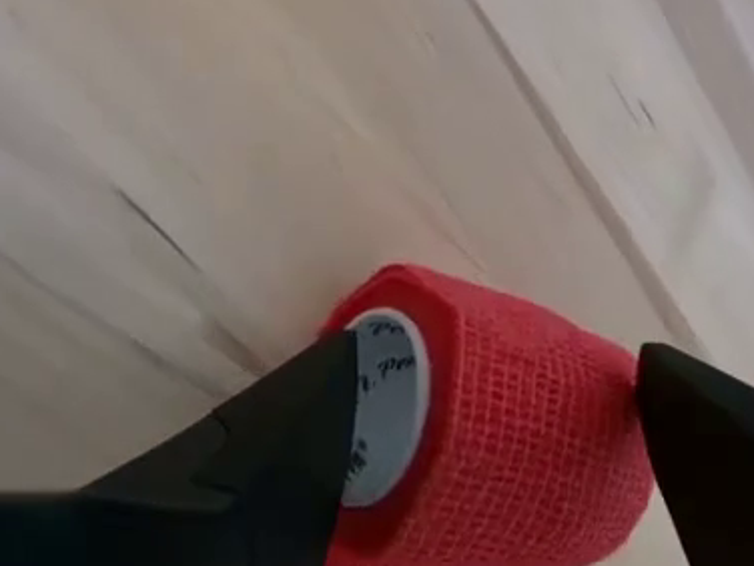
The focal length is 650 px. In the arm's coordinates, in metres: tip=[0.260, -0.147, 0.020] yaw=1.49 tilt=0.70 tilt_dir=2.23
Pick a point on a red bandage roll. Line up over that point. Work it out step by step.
Red bandage roll: at (500, 482)
Going straight down, the gripper lands at: (505, 362)
Offset right in the picture ≈ -0.010 m
Offset up in the picture ≈ -0.016 m
Picture right, in the arm's axes = (cos(yaw), sin(yaw)) = (cos(1.49), sin(1.49)) = (0.081, 0.997)
Picture up, in the arm's axes = (-sin(yaw), cos(yaw)) = (-0.997, 0.081)
Move = offset right × picture right + offset up × picture up = -0.010 × (0.081, 0.997) + (-0.016) × (-0.997, 0.081) = (0.015, -0.011) m
Target = tip + move = (0.260, -0.147) + (0.015, -0.011) = (0.275, -0.158) m
Length of the move = √(0.015² + (-0.011)²) = 0.019 m
Lined up before moving (within 0.02 m)? 0.019 < 0.02, so yes
